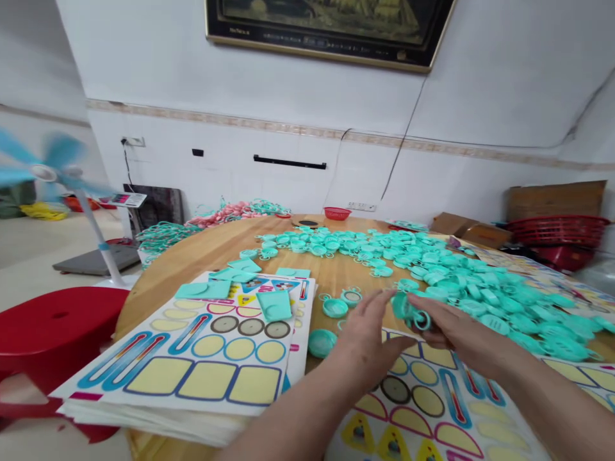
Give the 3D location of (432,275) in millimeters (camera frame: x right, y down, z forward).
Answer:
(335, 160, 517)

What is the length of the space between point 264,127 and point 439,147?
50.56 inches

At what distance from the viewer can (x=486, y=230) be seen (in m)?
1.33

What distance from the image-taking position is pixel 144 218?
174.7cm

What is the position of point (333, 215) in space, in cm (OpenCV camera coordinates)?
(15.0, -11.0, 114.6)

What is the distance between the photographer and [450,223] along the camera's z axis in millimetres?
1513

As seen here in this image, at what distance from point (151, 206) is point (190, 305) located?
5.962ft

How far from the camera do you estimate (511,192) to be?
5.172 feet

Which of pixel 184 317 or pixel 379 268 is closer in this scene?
pixel 184 317

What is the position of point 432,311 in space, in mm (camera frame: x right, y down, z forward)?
(147, 126, 224)

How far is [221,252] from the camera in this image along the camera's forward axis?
58.4 centimetres

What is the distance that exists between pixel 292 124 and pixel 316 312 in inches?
62.95

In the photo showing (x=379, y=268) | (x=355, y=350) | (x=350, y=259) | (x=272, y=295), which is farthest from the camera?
(x=350, y=259)

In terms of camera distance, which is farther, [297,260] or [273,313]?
[297,260]

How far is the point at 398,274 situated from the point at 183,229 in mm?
1316

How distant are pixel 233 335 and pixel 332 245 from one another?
0.45 metres

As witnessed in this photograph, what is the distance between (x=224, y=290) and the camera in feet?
1.20

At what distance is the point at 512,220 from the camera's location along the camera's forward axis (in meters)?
1.68

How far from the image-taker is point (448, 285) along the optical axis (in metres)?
0.48

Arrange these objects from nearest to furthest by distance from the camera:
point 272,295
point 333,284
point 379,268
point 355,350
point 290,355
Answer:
point 355,350
point 290,355
point 272,295
point 333,284
point 379,268

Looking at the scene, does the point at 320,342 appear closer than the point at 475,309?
Yes

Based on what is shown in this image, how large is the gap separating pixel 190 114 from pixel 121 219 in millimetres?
1399

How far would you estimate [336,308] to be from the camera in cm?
37.2
